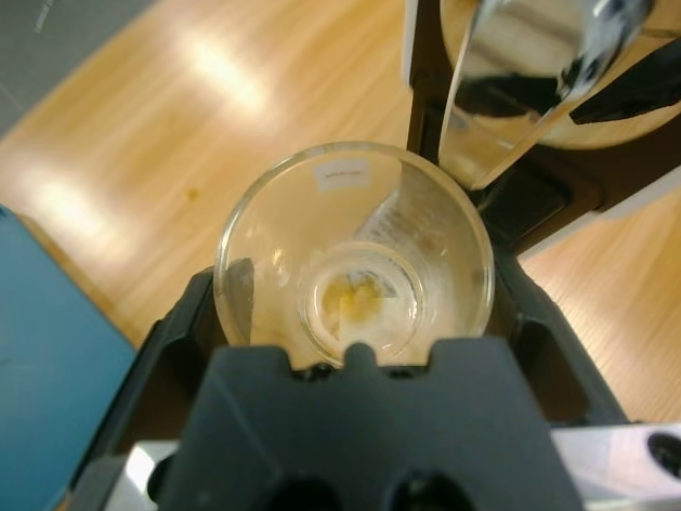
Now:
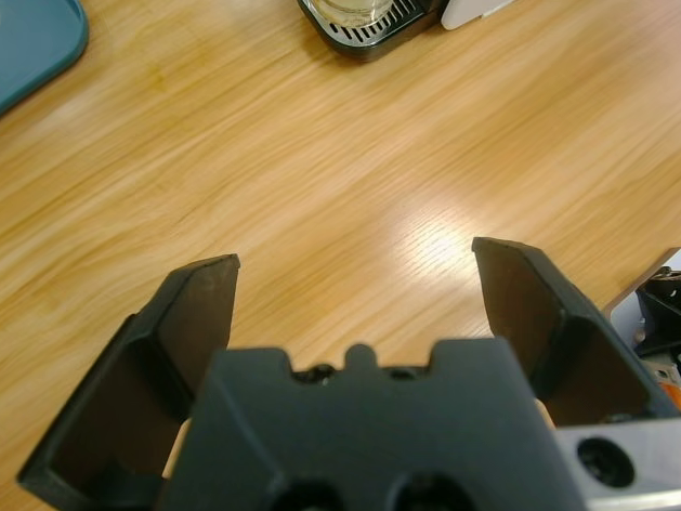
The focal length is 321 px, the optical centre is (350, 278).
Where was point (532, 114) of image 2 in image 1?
[662, 318]
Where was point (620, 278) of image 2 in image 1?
out of view
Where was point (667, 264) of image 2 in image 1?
out of view
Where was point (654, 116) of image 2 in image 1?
out of view
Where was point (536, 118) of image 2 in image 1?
[670, 322]
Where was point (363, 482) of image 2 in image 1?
on the gripper
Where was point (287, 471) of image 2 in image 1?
on the gripper
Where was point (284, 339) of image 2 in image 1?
out of view
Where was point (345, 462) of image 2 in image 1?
on the gripper
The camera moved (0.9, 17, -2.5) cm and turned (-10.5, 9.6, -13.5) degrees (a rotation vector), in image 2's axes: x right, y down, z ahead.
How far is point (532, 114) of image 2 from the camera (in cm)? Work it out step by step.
Match in image 1: (662, 318)
Lens distortion: small
Corrected for the turn = (662, 318) rotated by (10.5, -9.6, 13.5) degrees = (558, 314)
Disparity in y = 314 - 114 = 200 px
Pixels from centre = 314 - 278 = 36 px
Depth = (focal length * move down - pixels from centre * move ahead) / disparity = (321 * 17 - 36 * (-2.5)) / 200 = (5457 - (-90)) / 200 = 5547 / 200 = 27.7 cm
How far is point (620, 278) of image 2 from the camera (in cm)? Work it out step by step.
Match in image 1: out of view, so can't triangulate
Depth ~ 28.2 cm
